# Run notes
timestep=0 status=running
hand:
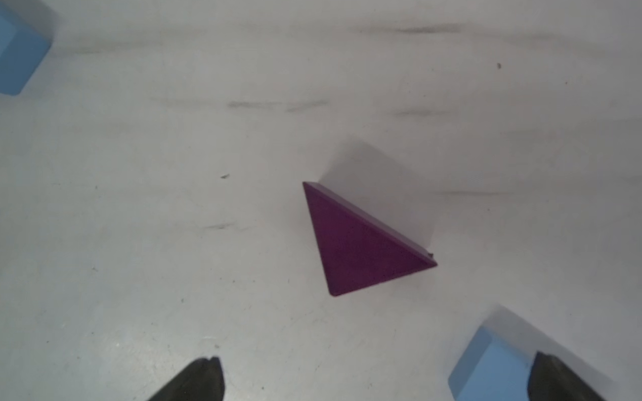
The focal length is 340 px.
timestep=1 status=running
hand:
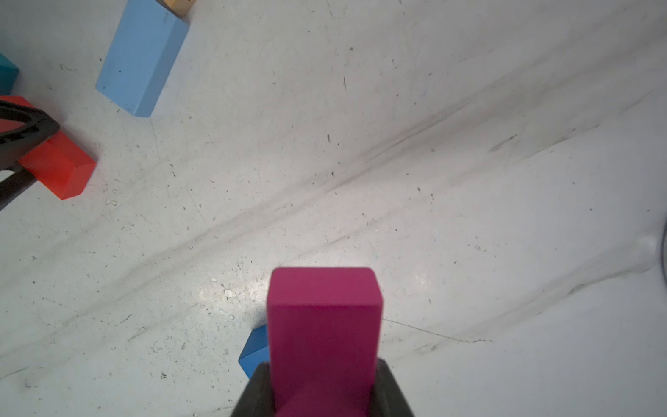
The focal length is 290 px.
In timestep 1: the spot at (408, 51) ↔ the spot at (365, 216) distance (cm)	11
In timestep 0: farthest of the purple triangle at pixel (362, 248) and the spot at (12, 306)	spot at (12, 306)
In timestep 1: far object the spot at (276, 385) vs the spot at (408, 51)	spot at (408, 51)
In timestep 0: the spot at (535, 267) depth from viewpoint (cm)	14
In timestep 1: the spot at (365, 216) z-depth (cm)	21
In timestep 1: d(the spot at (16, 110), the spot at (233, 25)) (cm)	14
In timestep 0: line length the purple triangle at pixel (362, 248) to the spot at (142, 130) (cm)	11
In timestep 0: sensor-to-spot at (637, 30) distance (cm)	13
